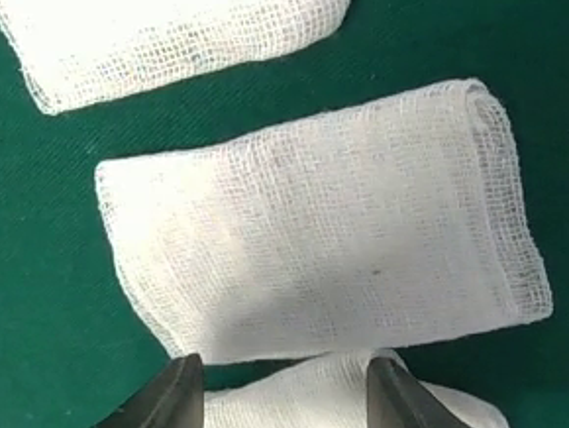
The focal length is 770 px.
What's the camera's distance to the spot at pixel (344, 138) (centimetres)? Just the number. 12.4
how about the spot at pixel (8, 175), is it farther than 30 cm from the camera No
In terms of depth, which comes first from the camera: the spot at pixel (350, 375) or the spot at pixel (568, 55)? spot at pixel (568, 55)
Is the spot at pixel (252, 214) farther from the camera than the spot at pixel (540, 28), or is it the other way around? spot at pixel (252, 214)
